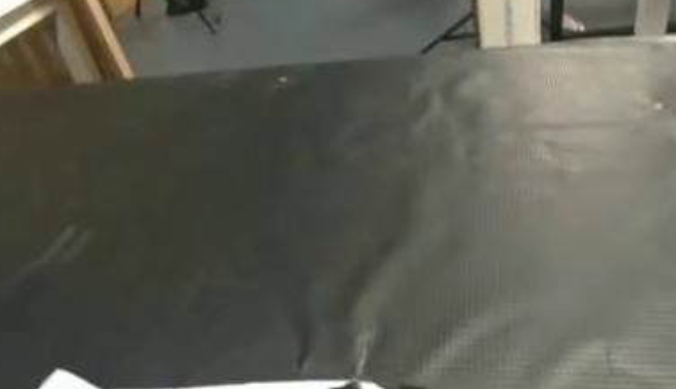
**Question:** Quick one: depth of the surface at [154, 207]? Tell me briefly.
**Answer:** Depth: 39.0 centimeters.

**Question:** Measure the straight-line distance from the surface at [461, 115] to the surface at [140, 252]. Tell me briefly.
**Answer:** About 23.0 centimeters apart.

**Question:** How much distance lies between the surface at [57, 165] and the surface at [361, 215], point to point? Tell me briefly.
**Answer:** Somewhere around 27.0 centimeters.

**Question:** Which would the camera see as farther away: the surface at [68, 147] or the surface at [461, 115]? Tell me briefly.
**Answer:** Farther: the surface at [68, 147]

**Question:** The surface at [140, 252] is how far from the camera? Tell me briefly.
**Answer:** Somewhere near 35.2 centimeters.

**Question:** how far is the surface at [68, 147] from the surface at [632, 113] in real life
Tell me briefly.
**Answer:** I'd say 42.3 centimeters.

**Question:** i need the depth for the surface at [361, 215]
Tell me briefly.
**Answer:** About 34.0 centimeters.

